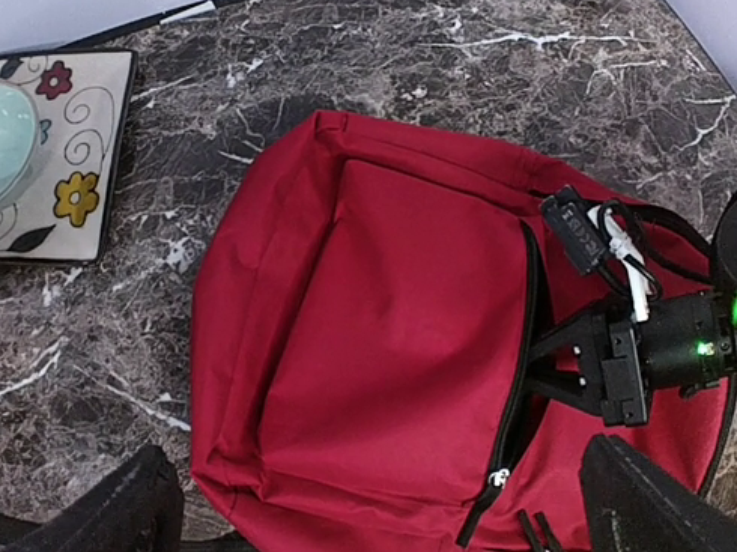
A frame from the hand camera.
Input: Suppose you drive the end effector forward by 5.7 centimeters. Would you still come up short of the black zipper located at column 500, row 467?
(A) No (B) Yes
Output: (B) Yes
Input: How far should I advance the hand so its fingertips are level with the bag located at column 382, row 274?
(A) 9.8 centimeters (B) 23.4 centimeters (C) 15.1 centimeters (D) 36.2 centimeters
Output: (B) 23.4 centimeters
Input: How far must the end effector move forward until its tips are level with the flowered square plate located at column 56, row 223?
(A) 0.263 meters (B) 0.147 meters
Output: (A) 0.263 meters
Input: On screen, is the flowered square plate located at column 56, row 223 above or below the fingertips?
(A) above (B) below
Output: (A) above
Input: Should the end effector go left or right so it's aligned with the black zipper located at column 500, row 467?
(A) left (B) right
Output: (B) right
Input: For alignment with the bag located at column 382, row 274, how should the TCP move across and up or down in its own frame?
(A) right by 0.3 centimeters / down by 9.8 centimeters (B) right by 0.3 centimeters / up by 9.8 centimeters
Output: (A) right by 0.3 centimeters / down by 9.8 centimeters
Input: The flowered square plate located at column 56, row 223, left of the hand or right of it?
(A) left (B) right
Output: (A) left
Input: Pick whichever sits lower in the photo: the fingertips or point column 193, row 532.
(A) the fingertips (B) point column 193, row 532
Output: (B) point column 193, row 532
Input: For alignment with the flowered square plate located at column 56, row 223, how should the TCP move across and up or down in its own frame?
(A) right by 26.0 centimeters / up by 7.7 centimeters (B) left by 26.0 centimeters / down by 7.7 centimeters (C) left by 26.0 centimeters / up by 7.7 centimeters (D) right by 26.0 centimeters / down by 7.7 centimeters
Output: (B) left by 26.0 centimeters / down by 7.7 centimeters
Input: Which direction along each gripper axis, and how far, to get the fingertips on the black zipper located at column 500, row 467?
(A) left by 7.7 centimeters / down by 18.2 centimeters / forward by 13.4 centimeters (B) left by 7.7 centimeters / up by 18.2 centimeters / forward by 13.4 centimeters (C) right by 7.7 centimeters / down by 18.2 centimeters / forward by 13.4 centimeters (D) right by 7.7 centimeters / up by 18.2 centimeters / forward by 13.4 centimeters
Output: (C) right by 7.7 centimeters / down by 18.2 centimeters / forward by 13.4 centimeters
